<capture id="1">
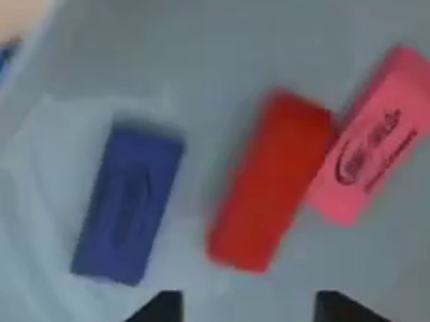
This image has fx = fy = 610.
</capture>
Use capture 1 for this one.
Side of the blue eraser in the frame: left.
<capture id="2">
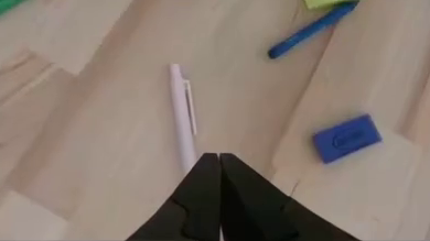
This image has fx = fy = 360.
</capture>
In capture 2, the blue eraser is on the right.
